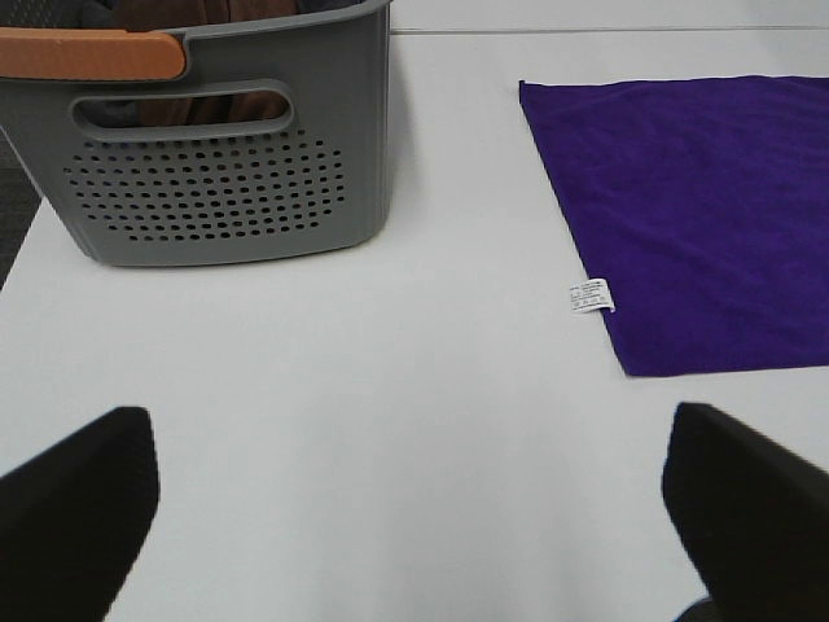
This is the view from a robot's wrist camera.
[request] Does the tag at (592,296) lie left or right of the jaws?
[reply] My answer: right.
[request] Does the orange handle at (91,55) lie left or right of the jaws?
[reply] My answer: left.
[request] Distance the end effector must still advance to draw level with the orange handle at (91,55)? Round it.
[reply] 23 centimeters or so.
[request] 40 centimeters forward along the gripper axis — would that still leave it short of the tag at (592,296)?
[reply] No
